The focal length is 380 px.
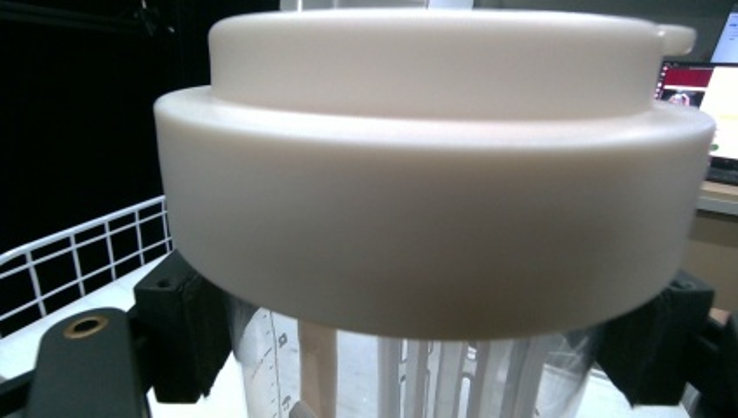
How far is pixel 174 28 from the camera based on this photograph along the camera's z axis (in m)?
1.214
